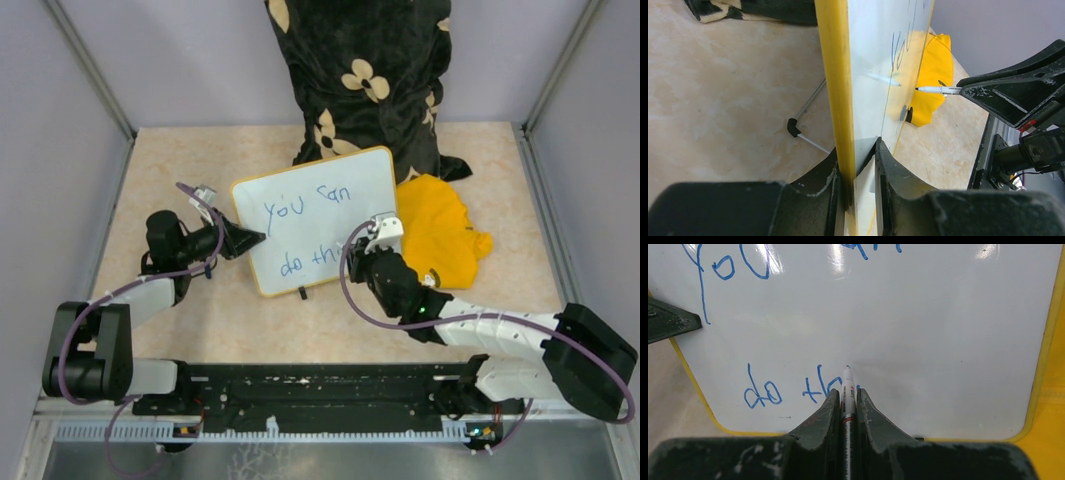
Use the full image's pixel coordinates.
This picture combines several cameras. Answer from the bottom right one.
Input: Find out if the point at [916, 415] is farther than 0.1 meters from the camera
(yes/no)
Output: Yes
